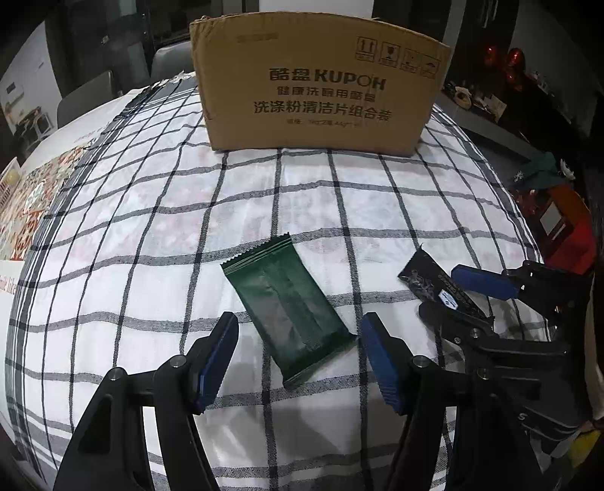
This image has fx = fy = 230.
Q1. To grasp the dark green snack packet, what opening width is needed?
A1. 1.8 inches

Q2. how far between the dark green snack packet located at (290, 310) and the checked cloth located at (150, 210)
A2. 6.4 inches

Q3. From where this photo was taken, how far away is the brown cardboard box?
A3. 6.5 inches

